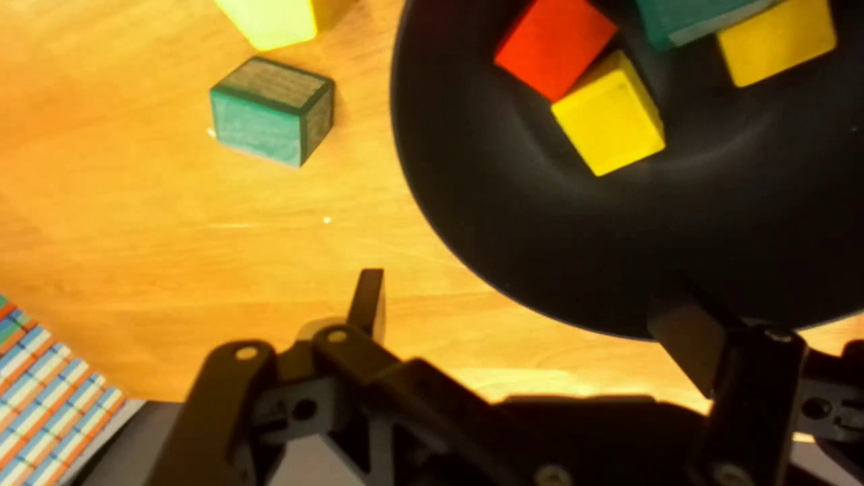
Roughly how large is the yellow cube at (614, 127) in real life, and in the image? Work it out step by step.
Physical size: about 3.7 cm
Edge pixels: (584, 75), (634, 162)
Size in the image = sqrt((634 - 584)^2 + (162 - 75)^2) = 100 px
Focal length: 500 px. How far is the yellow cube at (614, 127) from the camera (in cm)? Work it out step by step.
Depth = focal length * physical size / size in the image = 500 * 3.7 / 100 = 18.5 cm
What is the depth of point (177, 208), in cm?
31.8
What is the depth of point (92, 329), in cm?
47.1
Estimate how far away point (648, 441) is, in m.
0.085
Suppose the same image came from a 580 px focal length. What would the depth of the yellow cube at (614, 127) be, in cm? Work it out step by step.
Depth = focal length * physical size / size in the image = 580 * 3.7 / 100 = 21.5 cm
